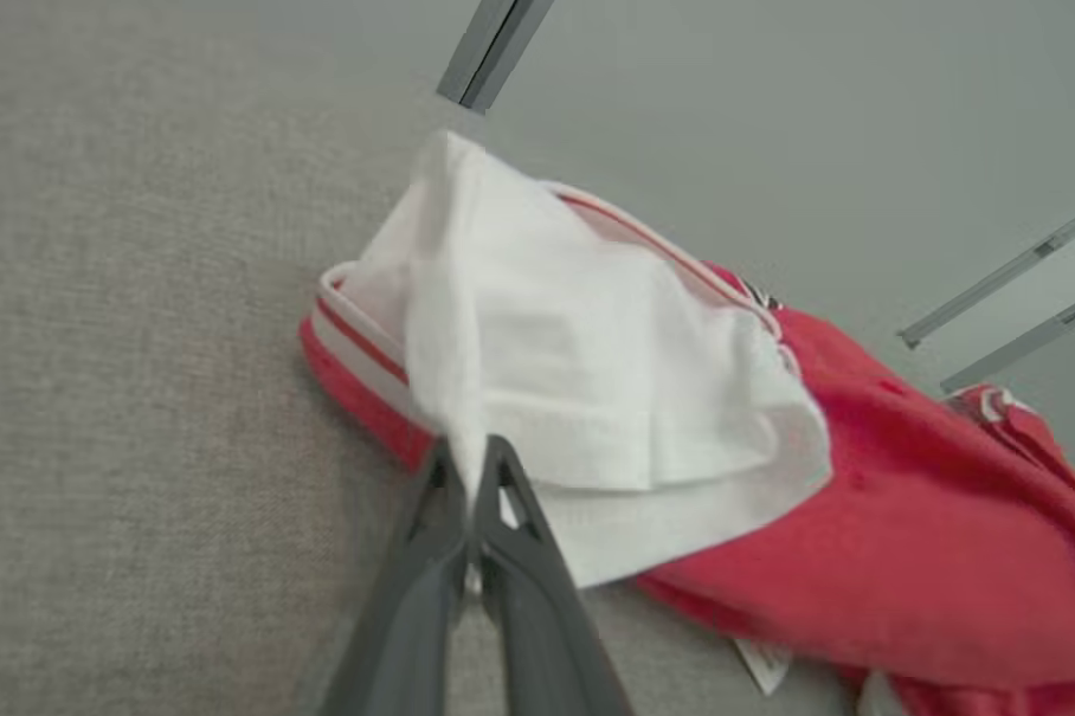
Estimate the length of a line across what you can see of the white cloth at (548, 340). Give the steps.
True size ≈ 11.3 cm
Edges: (395, 208), (761, 525)
Size in the image = √((761 - 395)² + (525 - 208)²) = 484 px
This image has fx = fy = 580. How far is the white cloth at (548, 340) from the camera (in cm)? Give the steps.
Depth = focal length × true size / size in the image = 580 × 11.3 / 484 = 13.5 cm
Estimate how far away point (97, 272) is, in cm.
13.4
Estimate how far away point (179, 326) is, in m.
0.138
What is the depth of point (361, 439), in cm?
14.9
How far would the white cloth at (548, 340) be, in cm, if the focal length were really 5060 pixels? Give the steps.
Depth = focal length × true size / size in the image = 5060 × 11.3 / 484 = 118.1 cm
